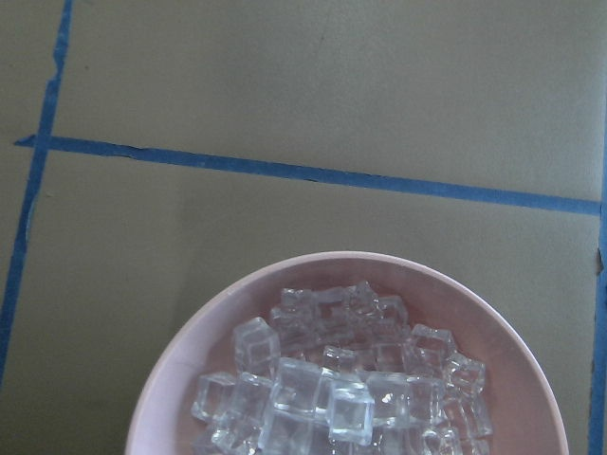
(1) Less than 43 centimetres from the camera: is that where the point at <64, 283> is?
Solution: Yes
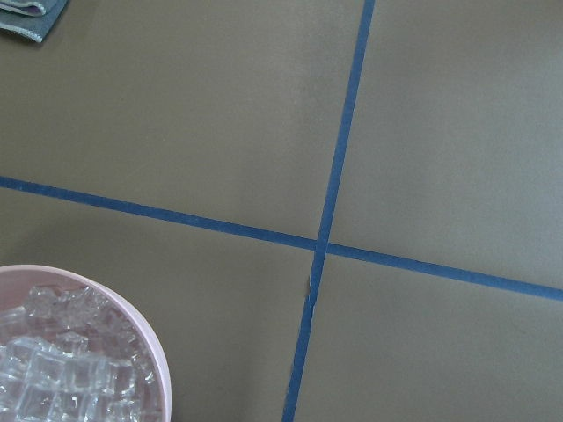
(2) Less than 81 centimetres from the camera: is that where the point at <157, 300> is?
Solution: Yes
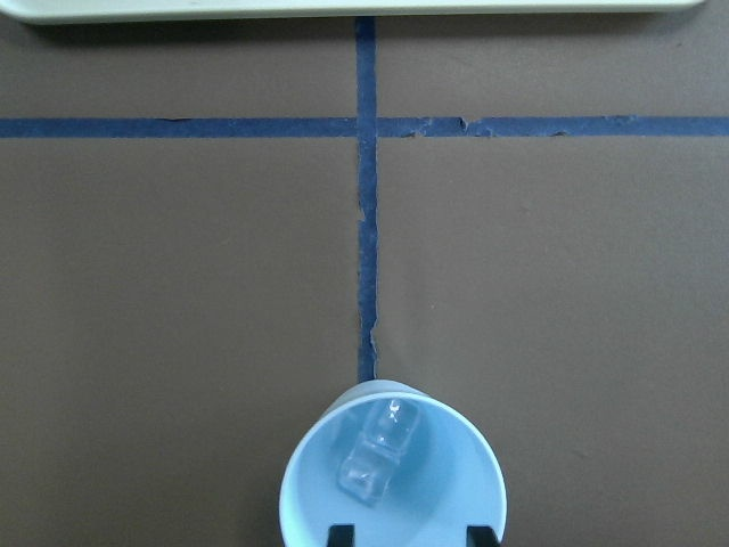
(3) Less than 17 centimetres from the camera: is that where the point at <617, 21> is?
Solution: No
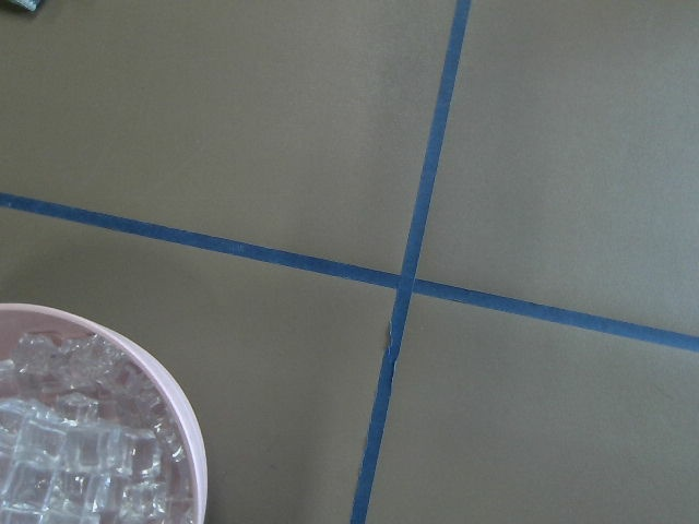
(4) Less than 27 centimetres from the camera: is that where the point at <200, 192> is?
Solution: No
